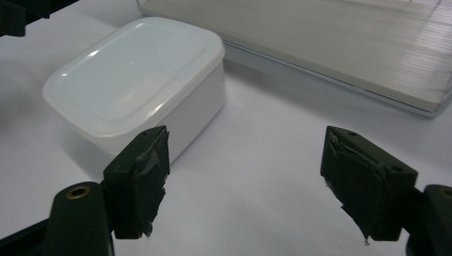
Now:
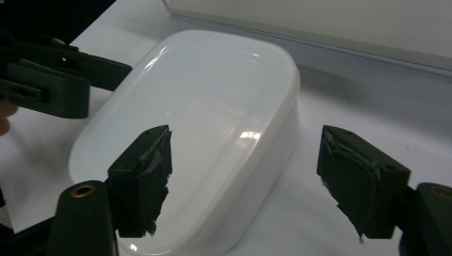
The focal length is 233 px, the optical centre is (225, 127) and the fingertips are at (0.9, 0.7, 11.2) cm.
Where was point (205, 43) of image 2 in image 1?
[166, 25]
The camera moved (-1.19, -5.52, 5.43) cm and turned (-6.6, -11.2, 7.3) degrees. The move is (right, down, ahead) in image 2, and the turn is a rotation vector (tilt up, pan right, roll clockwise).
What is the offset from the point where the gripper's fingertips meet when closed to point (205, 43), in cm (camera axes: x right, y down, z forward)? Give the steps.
Match in image 1: (166, 25)
Lens distortion: small
With the camera's turn undone = (166, 25) rotated by (6.6, 11.2, -7.3) degrees = (196, 1)
Shift in y = 1 - 43 = -42 px
Pixels from centre = 1 - 127 = -126 px
Depth = (focal length × move down - pixels from centre × move ahead) / shift = (233 × (-5.52) - (-126) × 5.43) / (-42) = (-1286.16 - (-684.18)) / (-42) = -601.98 / (-42) = 14.3 cm
Right of the camera = (x - centre x) × depth / focal length = (205 - 225) × 14.3 / 233 = -1.2 cm
Down from the camera = (y - centre y) × depth / focal length = (43 - 127) × 14.3 / 233 = -5.2 cm
From the fingertips = (right, down, depth) - fingertips = (-1.2, -5.2, 14.3) - (0.9, 0.7, 11.2) = (-2.1, -5.9, 3.1) cm
Would the fingertips close on that exact spot? no
